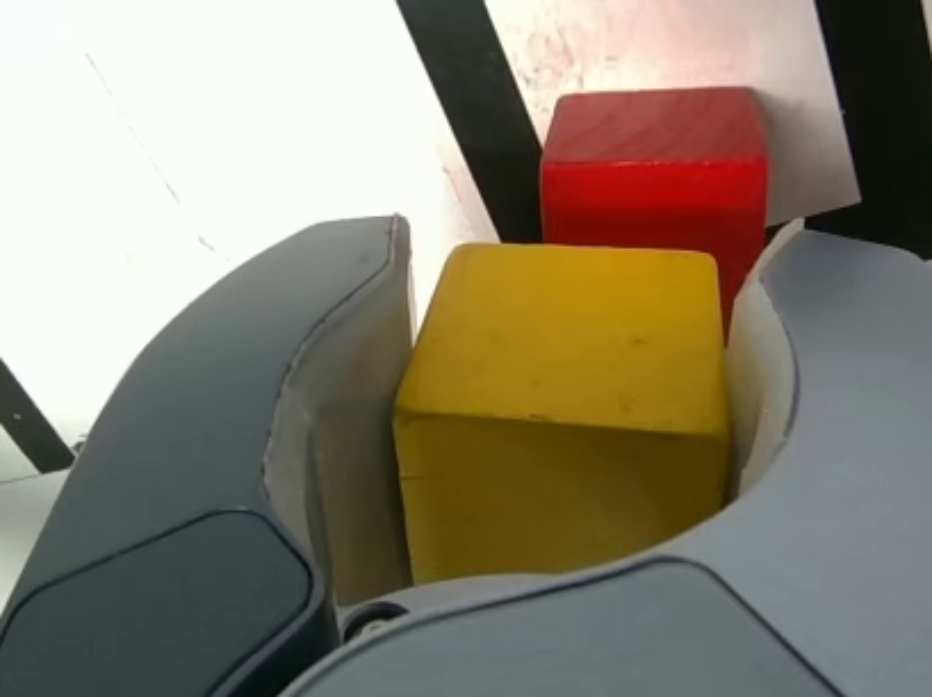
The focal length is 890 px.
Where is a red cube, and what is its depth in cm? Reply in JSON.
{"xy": [648, 169], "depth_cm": 15.8}
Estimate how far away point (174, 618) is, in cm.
6.7
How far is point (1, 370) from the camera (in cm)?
28.6
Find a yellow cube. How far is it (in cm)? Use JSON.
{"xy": [561, 427], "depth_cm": 10.3}
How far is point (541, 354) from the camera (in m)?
0.112
